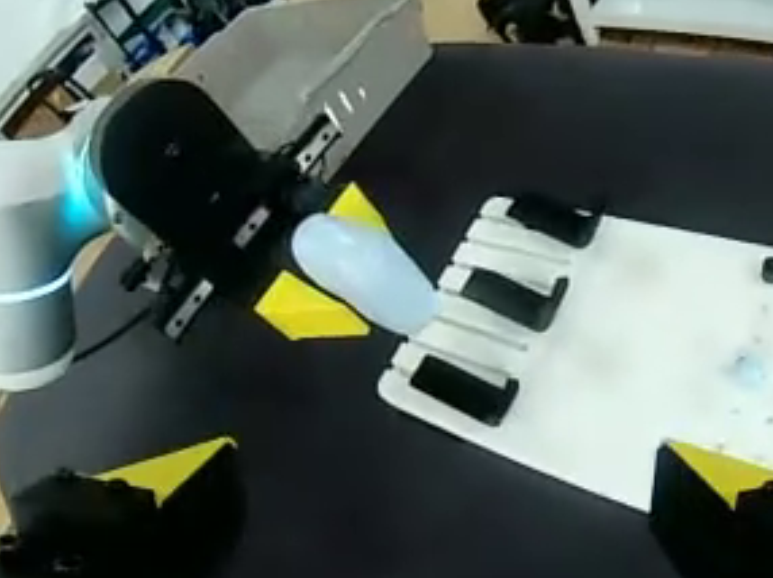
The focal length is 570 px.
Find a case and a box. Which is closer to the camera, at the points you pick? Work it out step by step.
Case: pixel (358, 266), depth: about 18.9 cm
Box: pixel (266, 55), depth: about 71.9 cm
Depths: 18.9 < 71.9
Answer: case
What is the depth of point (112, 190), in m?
0.225
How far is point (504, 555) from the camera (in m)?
0.256
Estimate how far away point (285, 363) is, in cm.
38.9
